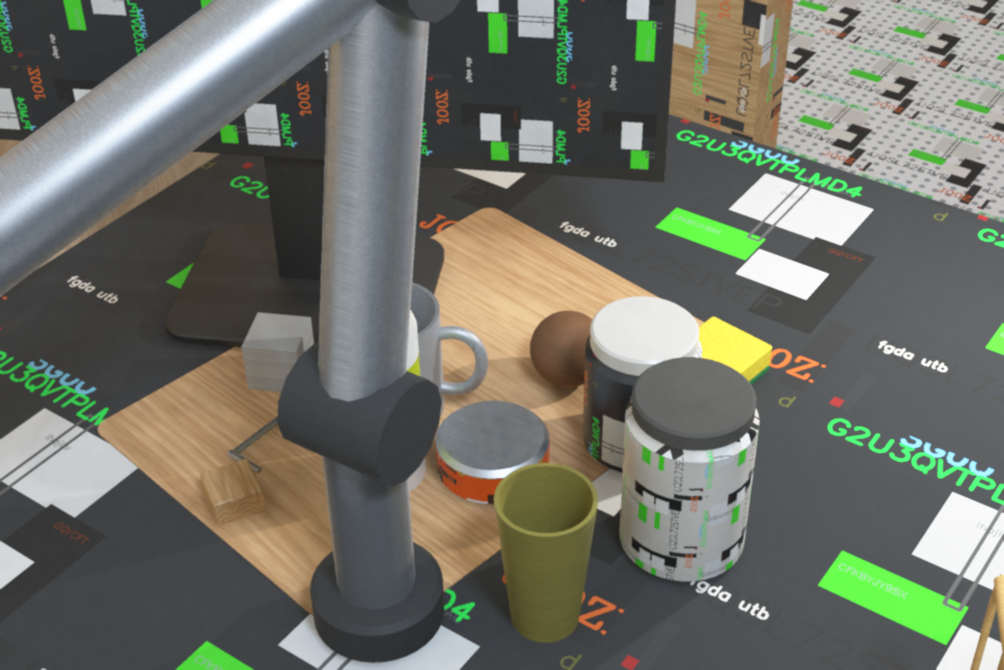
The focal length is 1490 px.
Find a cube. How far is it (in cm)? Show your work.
Location: (274, 348)
Opposite edges: (273, 391), (280, 314)
Size in pixels = √((280 − 273)² + (391 − 314)²) = 77 px
Actual size ≈ 6.2 cm
Depth = focal length × actual size / size in pixels = 1490 × 6.2 / 77 = 120.0 cm
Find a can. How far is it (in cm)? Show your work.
Location: (488, 447)
Opposite edges: (442, 482), (533, 413)
Size in pixels = √((533 − 442)² + (482 − 413)²) = 114 px
Actual size ≈ 8.7 cm
Depth = focal length × actual size / size in pixels = 1490 × 8.7 / 114 = 113.7 cm
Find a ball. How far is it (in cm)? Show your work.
Location: (561, 347)
Opposite edges: (554, 385), (563, 311)
Size in pixels = √((563 − 554)² + (385 − 311)²) = 75 px
Actual size ≈ 5.9 cm
Depth = focal length × actual size / size in pixels = 1490 × 5.9 / 75 = 117.2 cm
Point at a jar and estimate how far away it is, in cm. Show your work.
Location: (688, 468)
Opposite edges: (672, 579), (700, 358)
Size in pixels = √((700 − 672)² + (579 − 358)²) = 223 px
Actual size ≈ 15.5 cm
Depth = focal length × actual size / size in pixels = 1490 × 15.5 / 223 = 103.6 cm
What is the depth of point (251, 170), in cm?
146.6
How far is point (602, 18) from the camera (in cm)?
110.1
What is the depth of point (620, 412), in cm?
107.9
